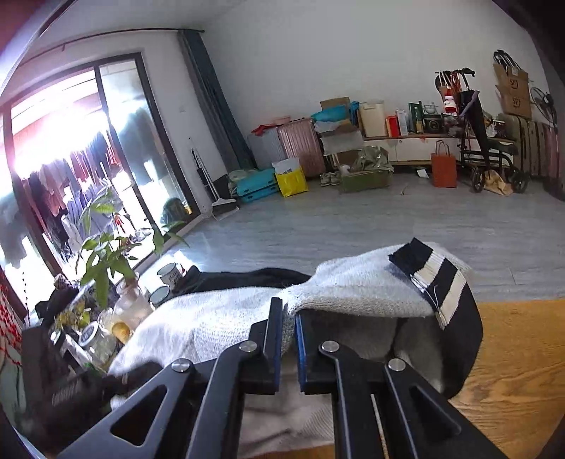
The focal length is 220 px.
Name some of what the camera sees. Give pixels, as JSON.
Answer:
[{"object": "black-and-white striped cuff", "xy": [429, 279]}]

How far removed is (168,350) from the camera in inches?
6.35

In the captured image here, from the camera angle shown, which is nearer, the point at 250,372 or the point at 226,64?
the point at 250,372

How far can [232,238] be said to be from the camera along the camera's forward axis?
1913mm

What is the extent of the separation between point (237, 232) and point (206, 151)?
5.104 ft

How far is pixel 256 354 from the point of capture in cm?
7.8

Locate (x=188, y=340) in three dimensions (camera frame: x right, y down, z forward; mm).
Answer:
(-81, 81, 158)

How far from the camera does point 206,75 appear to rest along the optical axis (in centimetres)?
230.4

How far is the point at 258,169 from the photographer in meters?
3.02

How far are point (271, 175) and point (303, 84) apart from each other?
4.123ft

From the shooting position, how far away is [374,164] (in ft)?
5.53

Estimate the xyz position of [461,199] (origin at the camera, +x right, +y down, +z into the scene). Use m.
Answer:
(1.401, -0.354, 1.253)

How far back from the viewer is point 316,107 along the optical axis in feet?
7.34

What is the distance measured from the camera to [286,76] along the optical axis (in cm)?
213.8

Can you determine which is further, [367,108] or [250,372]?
[367,108]

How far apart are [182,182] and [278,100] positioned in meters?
1.66

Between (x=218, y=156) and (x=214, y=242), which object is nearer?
(x=214, y=242)

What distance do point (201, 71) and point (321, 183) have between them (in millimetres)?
2439
